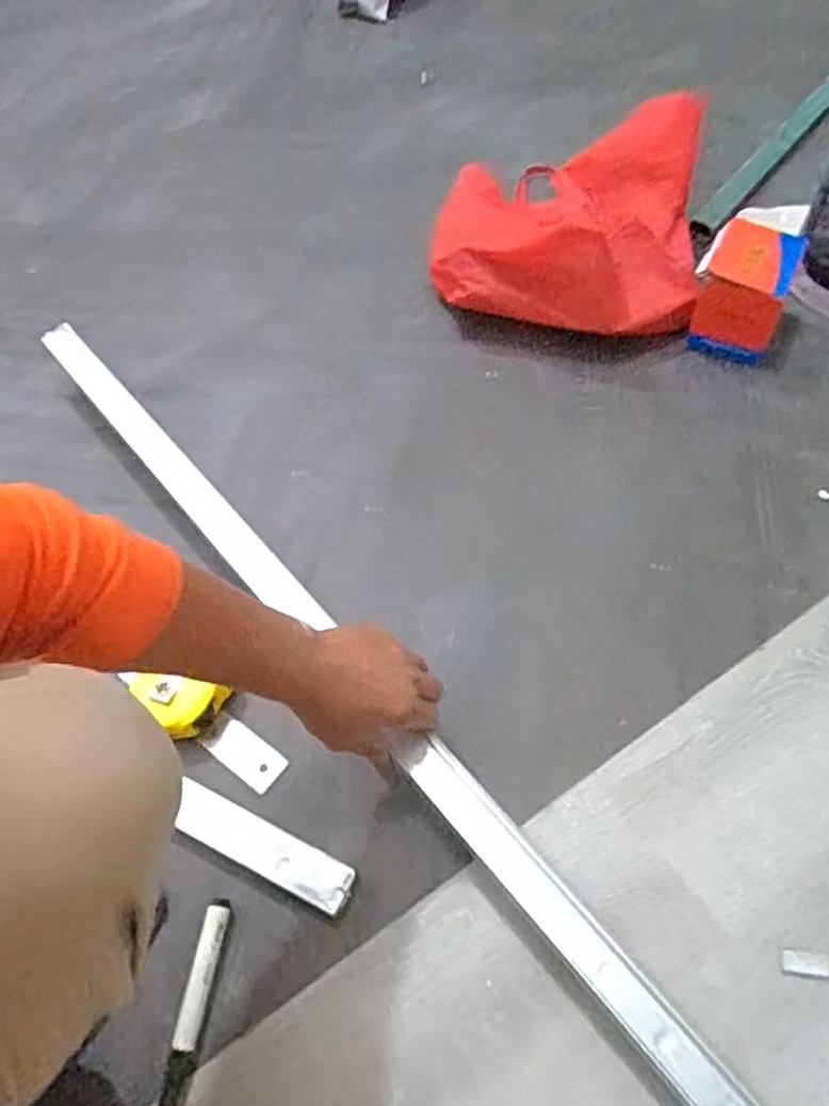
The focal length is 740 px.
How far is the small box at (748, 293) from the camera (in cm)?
90.5
